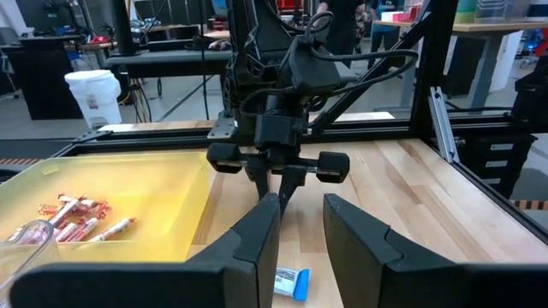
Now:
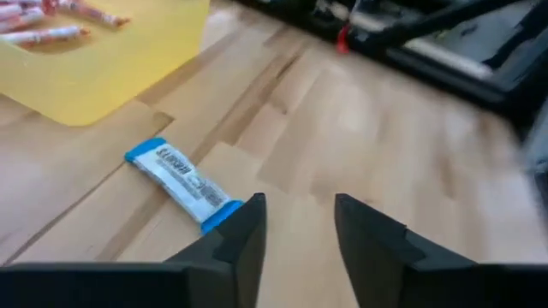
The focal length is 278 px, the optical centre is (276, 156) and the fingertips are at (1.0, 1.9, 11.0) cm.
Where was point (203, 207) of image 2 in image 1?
[286, 284]
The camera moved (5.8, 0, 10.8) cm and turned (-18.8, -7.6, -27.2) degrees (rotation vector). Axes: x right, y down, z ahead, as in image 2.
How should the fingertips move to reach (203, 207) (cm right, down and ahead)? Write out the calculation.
Match in image 1: (286, 284)
Lens distortion: small
Corrected for the turn = (286, 284) rotated by (18.8, 7.6, 27.2) degrees = (285, 188)
Disparity in x = 285 − 203 = 82 px
Pixels from centre = 285 − 276 = 9 px
Depth = (focal length × move right − pixels from centre × move ahead) ÷ disparity = (278 × 5.8 − 9 × 10.8) ÷ 82 = (1612.4 − 97.2) ÷ 82 = 1515.2 ÷ 82 = 18.5 cm
Right of the camera = (x − centre x) × depth ÷ focal length = (203 − 276) × 18.5 ÷ 278 = -4.9 cm
Down from the camera = (y − centre y) × depth ÷ focal length = (207 − 156) × 18.5 ÷ 278 = 3.4 cm
From the fingertips = (right, down, depth) − fingertips = (-4.9, 3.4, 18.5) − (1.0, 1.9, 11.0) = (-5.9, 1.5, 7.5) cm
Would the fingertips close on that exact spot? no
